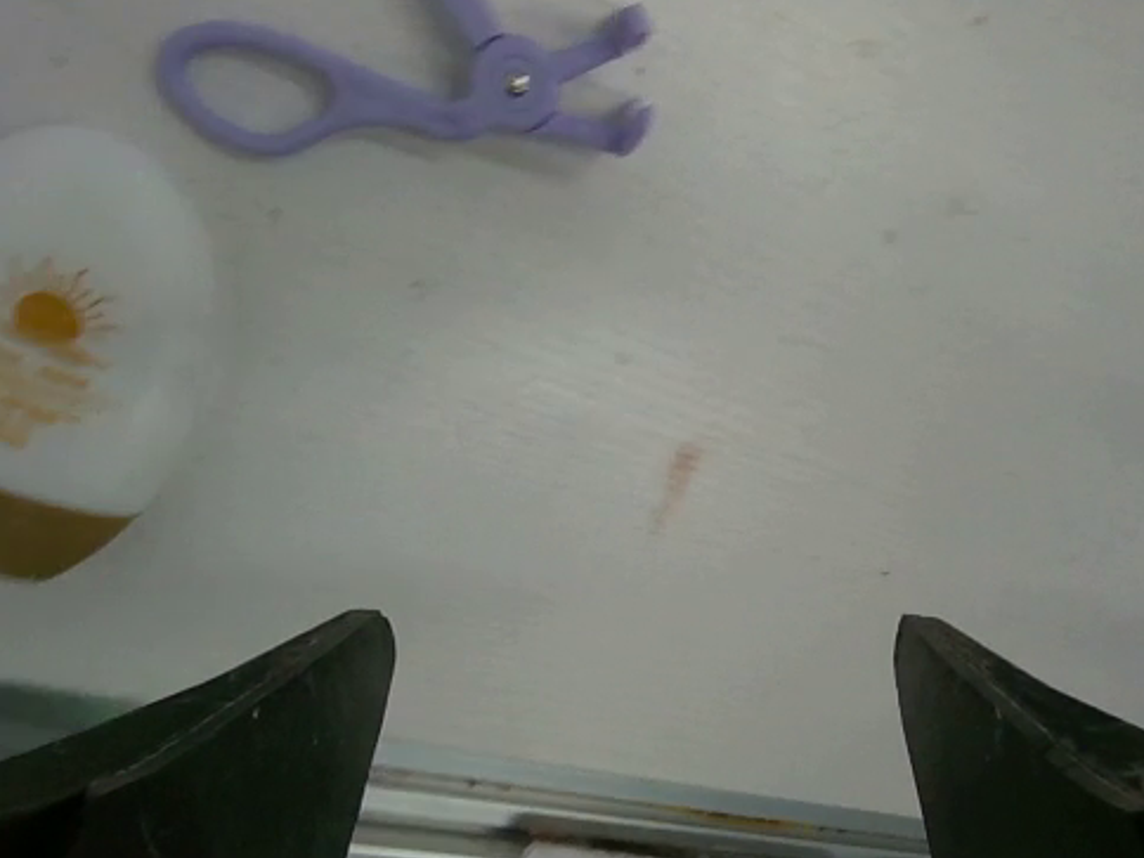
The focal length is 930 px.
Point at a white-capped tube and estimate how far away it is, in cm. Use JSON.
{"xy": [41, 353], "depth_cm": 18.7}
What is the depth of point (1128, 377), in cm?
29.3
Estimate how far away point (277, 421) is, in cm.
22.9
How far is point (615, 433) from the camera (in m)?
0.254
